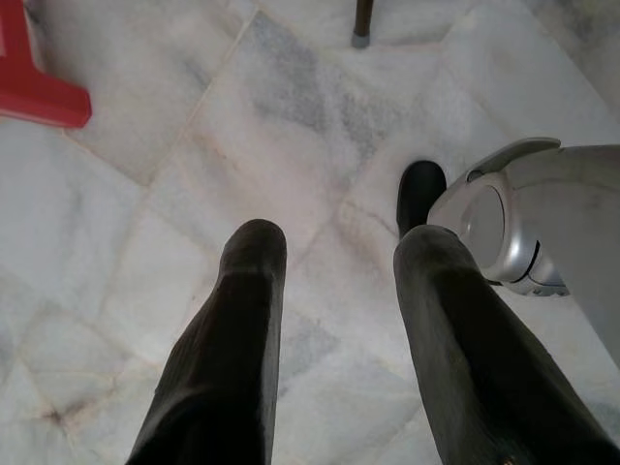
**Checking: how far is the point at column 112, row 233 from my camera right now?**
Seen from the camera, the point at column 112, row 233 lies at a depth of 26.2 inches.

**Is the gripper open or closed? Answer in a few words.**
It is open.

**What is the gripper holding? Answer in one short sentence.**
The gripper isn't holding anything.

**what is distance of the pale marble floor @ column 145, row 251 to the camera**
In this image, the depth of the pale marble floor @ column 145, row 251 is roughly 26.2 inches.

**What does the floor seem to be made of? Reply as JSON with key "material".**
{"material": "marble"}

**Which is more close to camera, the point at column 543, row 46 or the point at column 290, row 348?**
Comparing the point at column 543, row 46 with the point at column 290, row 348, the nearer to the camera is the point at column 543, row 46.

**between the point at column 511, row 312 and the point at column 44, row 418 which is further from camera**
Out of the point at column 511, row 312 and the point at column 44, row 418, the one further from the camera is the point at column 44, row 418.

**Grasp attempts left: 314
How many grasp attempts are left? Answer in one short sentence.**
There are 314 grasp attempts left.

